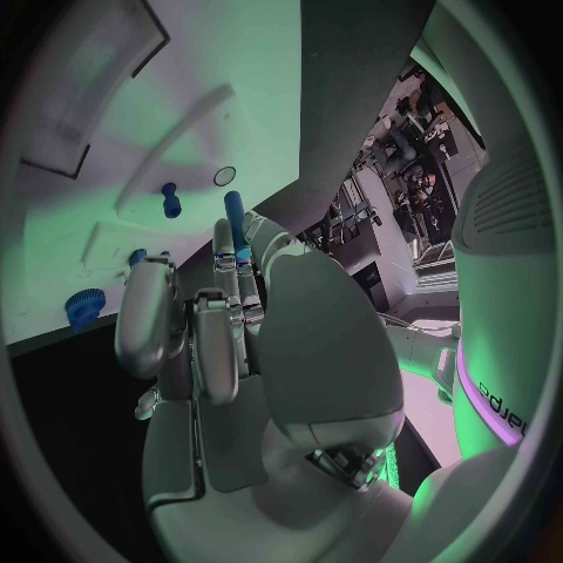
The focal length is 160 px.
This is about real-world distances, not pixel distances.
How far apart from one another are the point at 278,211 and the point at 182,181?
0.227m

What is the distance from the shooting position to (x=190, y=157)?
89mm

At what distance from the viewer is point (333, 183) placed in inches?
12.54

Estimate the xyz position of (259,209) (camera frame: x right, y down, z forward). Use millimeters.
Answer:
(-30, -96, 251)

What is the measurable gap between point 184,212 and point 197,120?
8.5 centimetres

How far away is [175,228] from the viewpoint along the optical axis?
0.148m

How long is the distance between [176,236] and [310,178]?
0.220 metres

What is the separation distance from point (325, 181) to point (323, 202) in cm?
12.8

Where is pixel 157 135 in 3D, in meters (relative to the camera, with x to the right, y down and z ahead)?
(-0.073, -0.071, 0.063)

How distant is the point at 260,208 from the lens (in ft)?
0.826

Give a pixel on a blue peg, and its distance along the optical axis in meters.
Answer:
(171,203), 0.093 meters

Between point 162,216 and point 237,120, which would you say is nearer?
point 237,120

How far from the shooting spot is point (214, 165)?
4.32 inches

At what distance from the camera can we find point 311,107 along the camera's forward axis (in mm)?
110

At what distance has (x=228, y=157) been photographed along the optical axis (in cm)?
11.2

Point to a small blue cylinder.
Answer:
[235,224]

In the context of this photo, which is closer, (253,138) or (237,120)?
(237,120)

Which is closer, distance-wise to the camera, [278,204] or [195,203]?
[195,203]

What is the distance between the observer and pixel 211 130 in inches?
3.19
